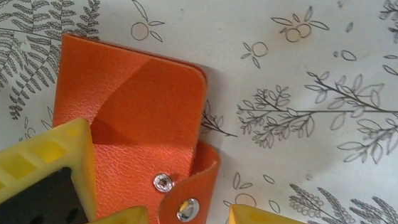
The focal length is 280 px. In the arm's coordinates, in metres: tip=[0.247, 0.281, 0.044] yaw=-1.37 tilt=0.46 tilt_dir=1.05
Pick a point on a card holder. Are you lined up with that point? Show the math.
Card holder: pixel (134, 106)
Spot straight below the gripper: (203, 198)
Offset right in the image: about -0.032 m
Offset up in the image: about 0.035 m
Image right, in the arm's axes = (cos(yaw), sin(yaw)) = (cos(-1.37), sin(-1.37)) = (0.199, -0.980)
Image up, in the arm's axes = (-sin(yaw), cos(yaw)) = (0.980, 0.199)
Move = offset right * image right + offset up * image up = -0.032 * (0.199, -0.980) + 0.035 * (0.980, 0.199) = (0.028, 0.038) m
New position = tip + move = (0.247, 0.281) + (0.028, 0.038) = (0.275, 0.319) m
Distance to move = sqrt(0.028^2 + 0.038^2) = 0.047 m
Lined up (within 0.02 m)? 0.047 >= 0.02, so no
